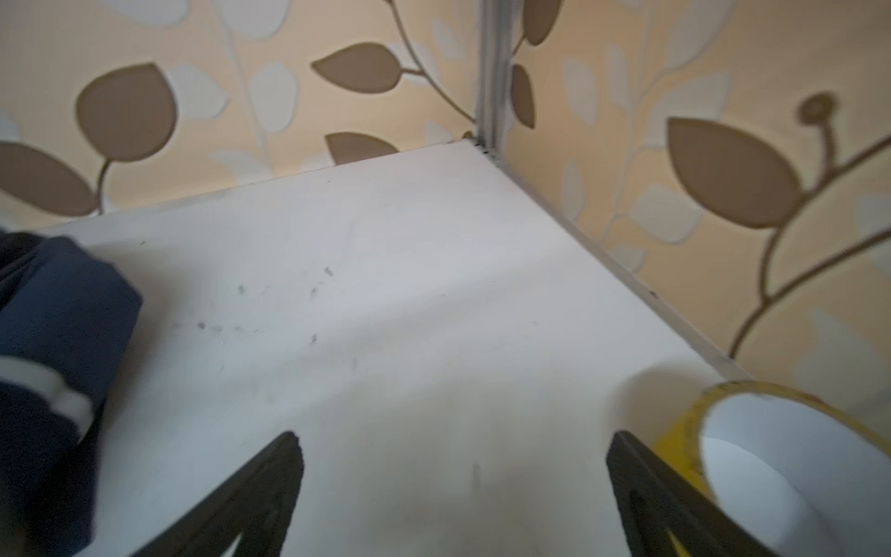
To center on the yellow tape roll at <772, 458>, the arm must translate right.
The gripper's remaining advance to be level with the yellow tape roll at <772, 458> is 0.044 meters.
